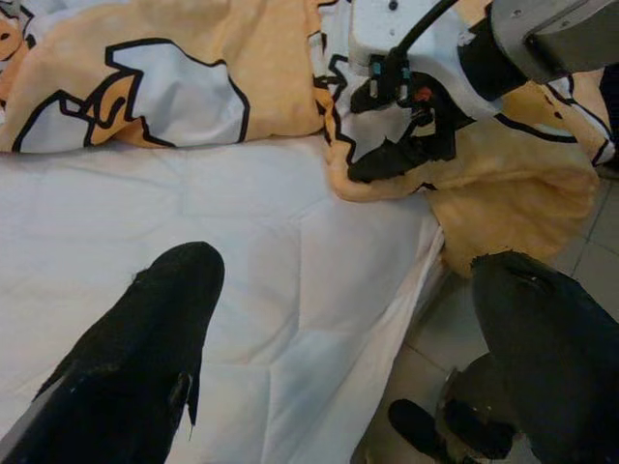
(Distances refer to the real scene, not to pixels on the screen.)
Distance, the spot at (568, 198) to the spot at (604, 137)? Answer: 0.118 meters.
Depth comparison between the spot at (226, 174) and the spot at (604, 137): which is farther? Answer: The spot at (604, 137).
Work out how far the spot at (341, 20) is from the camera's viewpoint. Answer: 0.351 meters.
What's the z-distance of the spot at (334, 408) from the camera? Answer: 0.277 meters.
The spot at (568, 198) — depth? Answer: 0.332 meters.
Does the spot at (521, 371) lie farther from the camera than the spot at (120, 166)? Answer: No.
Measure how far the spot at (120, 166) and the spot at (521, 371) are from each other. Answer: 0.326 meters.
